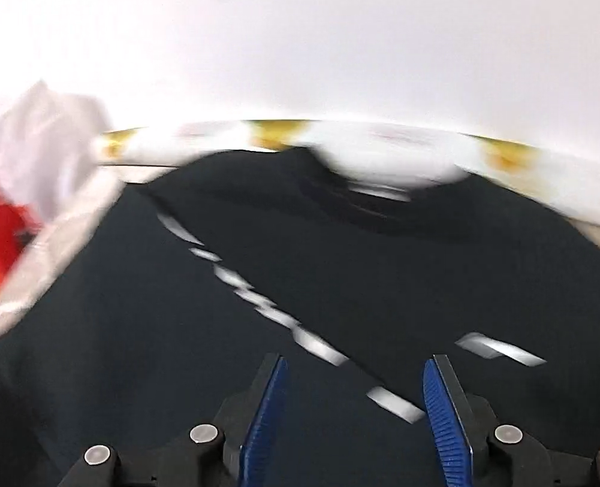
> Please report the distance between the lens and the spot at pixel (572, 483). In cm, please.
5.1 cm.
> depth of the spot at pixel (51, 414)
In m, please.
0.221 m.
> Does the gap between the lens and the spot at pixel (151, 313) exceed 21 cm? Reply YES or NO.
YES.
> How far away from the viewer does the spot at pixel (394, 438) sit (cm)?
18.8 cm.
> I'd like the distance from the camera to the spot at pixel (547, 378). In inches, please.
7.5 in.
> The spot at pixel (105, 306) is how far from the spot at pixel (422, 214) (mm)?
277 mm.
